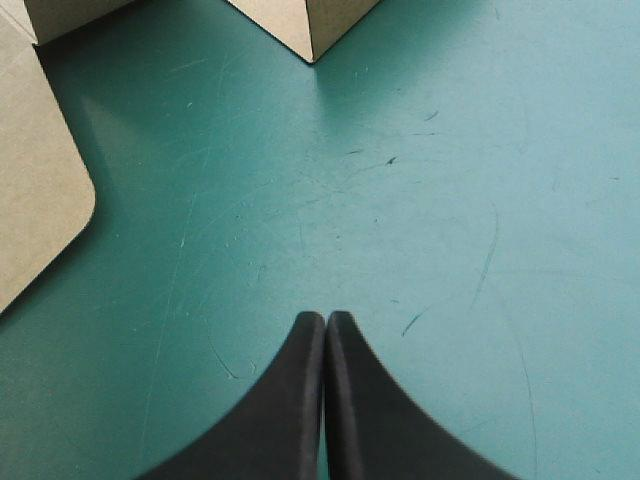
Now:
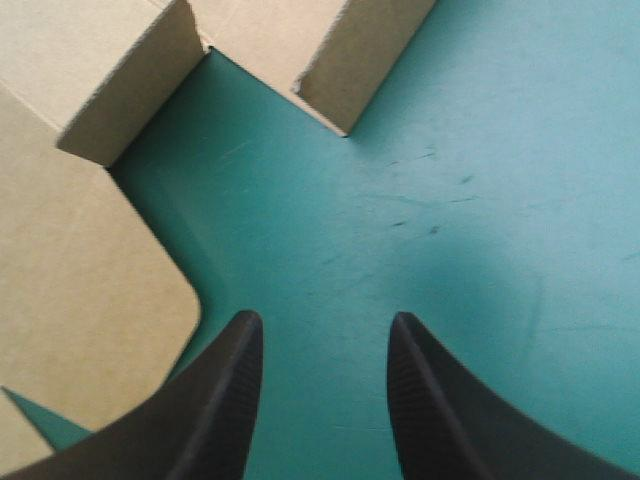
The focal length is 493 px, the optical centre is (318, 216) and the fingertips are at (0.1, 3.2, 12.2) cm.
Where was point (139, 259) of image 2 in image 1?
[38, 146]
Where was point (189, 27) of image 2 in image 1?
out of view
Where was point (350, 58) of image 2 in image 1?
out of view
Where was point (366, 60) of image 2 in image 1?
out of view
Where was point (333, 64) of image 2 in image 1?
out of view
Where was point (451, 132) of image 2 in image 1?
[422, 72]
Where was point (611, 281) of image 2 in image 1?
[573, 225]
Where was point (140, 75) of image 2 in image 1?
out of view
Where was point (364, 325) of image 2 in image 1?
[293, 255]
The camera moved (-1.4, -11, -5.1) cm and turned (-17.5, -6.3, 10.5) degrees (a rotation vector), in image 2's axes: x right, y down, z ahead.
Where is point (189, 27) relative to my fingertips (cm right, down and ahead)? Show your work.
Match in image 1: out of view, so can't triangulate
Estimated depth ≈ 26.2 cm
Right of the camera = (x - centre x) · depth / focal length = (189 - 318) · 26.2 / 493 = -6.9 cm
Down from the camera = (y - centre y) · depth / focal length = (27 - 216) · 26.2 / 493 = -10.0 cm
From the fingertips = (right, down, depth) - fingertips = (-6.9, -10.0, 26.2) - (0.1, 3.2, 12.2) = (-7.0, -13.2, 14.0) cm
Between the fingers? no
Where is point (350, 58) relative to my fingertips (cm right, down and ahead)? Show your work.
Match in image 1: out of view, so can't triangulate
Estimated depth ≈ 22.8 cm
Right of the camera = (x - centre x) · depth / focal length = (350 - 318) · 22.8 / 493 = 1.5 cm
Down from the camera = (y - centre y) · depth / focal length = (58 - 216) · 22.8 / 493 = -7.3 cm
From the fingertips = (right, down, depth) - fingertips = (1.5, -7.3, 22.8) - (0.1, 3.2, 12.2) = (1.4, -10.5, 10.6) cm
Between the fingers? no
